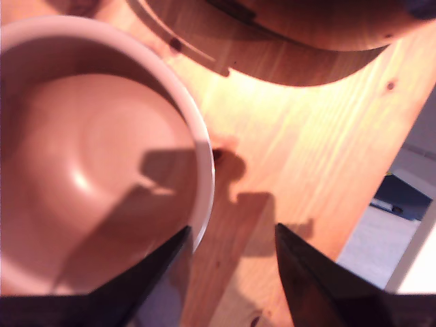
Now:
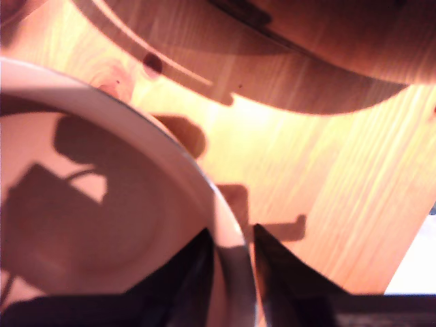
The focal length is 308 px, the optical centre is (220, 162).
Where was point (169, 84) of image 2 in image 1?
[185, 59]
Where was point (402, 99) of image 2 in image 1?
[360, 78]
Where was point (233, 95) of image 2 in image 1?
[229, 69]
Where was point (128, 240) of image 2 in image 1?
[150, 170]
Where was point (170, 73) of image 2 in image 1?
[186, 52]
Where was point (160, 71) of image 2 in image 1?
[180, 50]
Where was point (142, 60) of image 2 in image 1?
[168, 42]
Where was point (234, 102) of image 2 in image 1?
[230, 74]
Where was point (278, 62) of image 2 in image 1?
[263, 45]
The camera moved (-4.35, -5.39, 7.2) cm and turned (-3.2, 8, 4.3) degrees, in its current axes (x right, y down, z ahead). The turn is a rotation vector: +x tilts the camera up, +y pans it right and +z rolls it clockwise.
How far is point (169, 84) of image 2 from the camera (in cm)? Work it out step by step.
Same point in image 1: (185, 59)
Lens distortion: small
Corrected for the turn = (185, 59) rotated by (3.2, -8, -4.3) degrees = (130, 41)
Disparity in y = 41 − 84 = -43 px
Pixels from centre = 41 − 162 = -121 px
Depth = (focal length × move down − pixels from centre × move ahead) / disparity = (308 × (-5.39) − (-121) × 7.2) / (-43) = (-1660.12 − (-871.2)) / (-43) = -788.92 / (-43) = 18.3 cm
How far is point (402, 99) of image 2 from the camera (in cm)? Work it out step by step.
Same point in image 1: (360, 78)
Lens distortion: small
Corrected for the turn = (360, 78) rotated by (3.2, -8, -4.3) degrees = (306, 56)
Disparity in x = 306 − 402 = -96 px
Pixels from centre = 306 − 220 = 86 px
Depth = (focal length × move right − pixels from centre × move ahead) / disparity = (308 × (-4.35) − 86 × 7.2) / (-96) = (-1339.8 − 619.2) / (-96) = -1959 / (-96) = 20.4 cm
